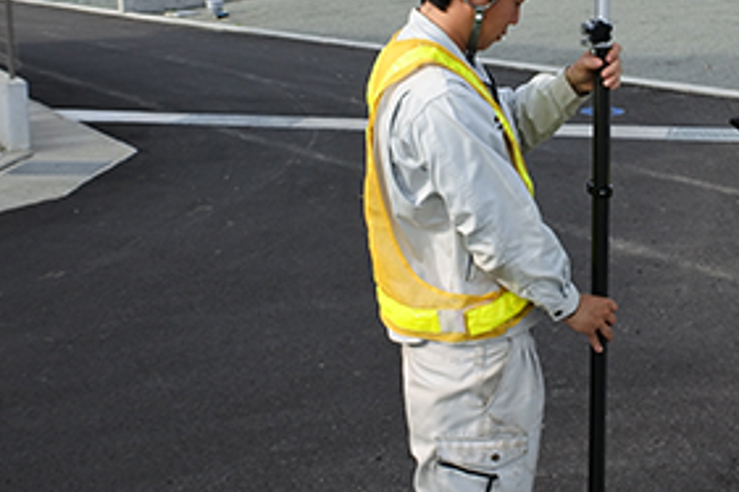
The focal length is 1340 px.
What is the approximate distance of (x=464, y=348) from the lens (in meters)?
3.18

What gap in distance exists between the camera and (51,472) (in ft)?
16.5

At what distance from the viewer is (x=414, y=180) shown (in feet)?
10.1

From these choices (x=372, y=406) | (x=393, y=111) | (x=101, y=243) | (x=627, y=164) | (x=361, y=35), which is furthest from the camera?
(x=361, y=35)

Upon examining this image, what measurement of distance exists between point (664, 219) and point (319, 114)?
4.76m

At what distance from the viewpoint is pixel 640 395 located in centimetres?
548

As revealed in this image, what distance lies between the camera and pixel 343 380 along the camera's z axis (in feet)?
19.0

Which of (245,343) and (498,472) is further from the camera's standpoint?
(245,343)

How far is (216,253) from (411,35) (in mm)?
4942

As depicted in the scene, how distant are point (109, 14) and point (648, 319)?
16.7 metres

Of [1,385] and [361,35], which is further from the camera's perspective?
[361,35]

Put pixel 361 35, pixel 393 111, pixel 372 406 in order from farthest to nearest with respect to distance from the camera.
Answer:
pixel 361 35 → pixel 372 406 → pixel 393 111

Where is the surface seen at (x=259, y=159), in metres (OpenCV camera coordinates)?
(-0.85, -0.68, 10.51)

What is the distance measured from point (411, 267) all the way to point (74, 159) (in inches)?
312

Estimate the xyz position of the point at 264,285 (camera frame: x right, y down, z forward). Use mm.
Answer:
(-555, 209, 7284)

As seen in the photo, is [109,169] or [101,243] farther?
[109,169]

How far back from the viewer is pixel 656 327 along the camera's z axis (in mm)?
6321

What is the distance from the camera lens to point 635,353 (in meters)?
5.97

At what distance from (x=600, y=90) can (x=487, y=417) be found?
83 cm

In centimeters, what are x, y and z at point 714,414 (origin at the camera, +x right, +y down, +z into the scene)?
(137, 67, 524)

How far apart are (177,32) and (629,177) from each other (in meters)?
10.8

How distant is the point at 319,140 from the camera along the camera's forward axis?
36.5ft

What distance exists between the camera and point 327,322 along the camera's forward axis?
6583mm
